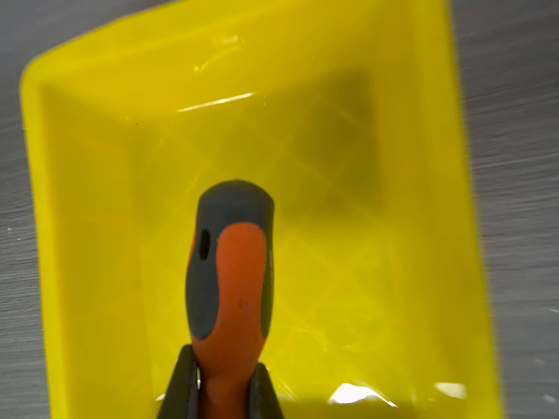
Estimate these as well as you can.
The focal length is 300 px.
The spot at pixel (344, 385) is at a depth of 17.9 centimeters.
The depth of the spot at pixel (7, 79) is 21.3 centimeters.
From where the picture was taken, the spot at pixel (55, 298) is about 12.6 centimeters away.
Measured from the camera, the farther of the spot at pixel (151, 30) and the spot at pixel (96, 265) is the spot at pixel (96, 265).
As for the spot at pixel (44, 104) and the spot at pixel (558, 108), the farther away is the spot at pixel (558, 108).
